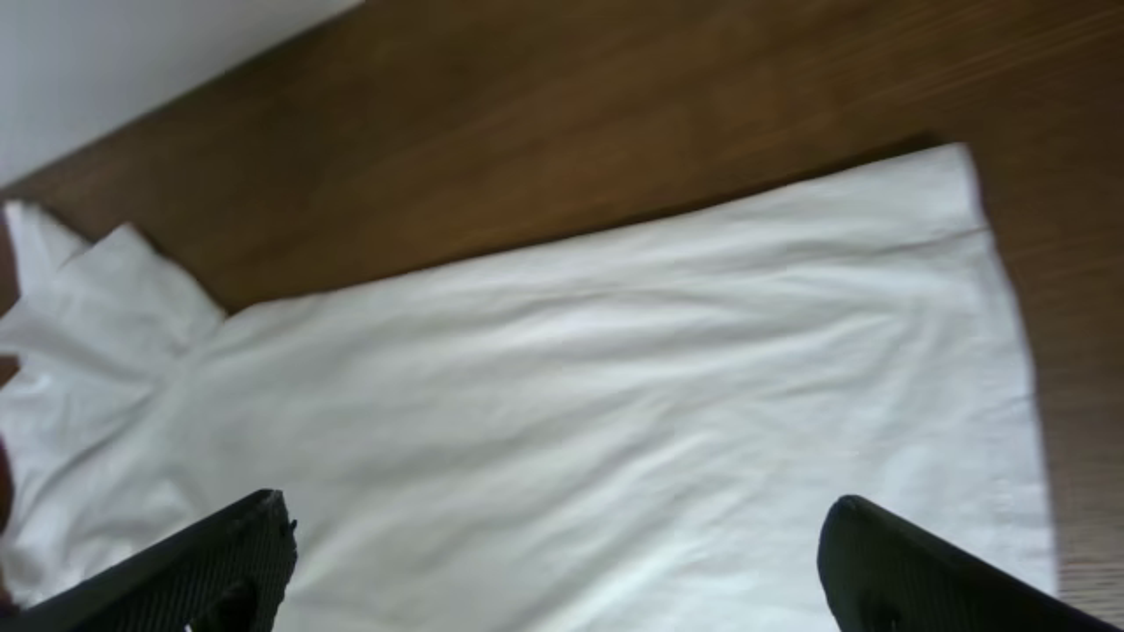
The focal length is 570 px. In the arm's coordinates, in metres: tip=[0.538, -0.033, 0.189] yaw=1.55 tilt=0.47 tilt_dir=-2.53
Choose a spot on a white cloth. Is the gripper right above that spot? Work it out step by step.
White cloth: at (564, 427)
Spot straight below the gripper: (673, 366)
Gap right in the picture ≈ -0.055 m
Gap up in the picture ≈ -0.035 m
Picture right, in the arm's axes = (cos(yaw), sin(yaw)) = (cos(1.55), sin(1.55)) = (0.021, 1.000)
Picture up, in the arm's axes = (-sin(yaw), cos(yaw)) = (-1.000, 0.021)
Move = gap right × picture right + gap up × picture up = -0.055 × (0.021, 1.000) + (-0.035) × (-1.000, 0.021) = (0.034, -0.056) m
Target = tip + move = (0.538, -0.033) + (0.034, -0.056) = (0.572, -0.089) m
Length of the move = √(0.034² + (-0.056)²) = 0.066 m
Lined up (within 0.02 m)? 0.066 ≥ 0.02, so no
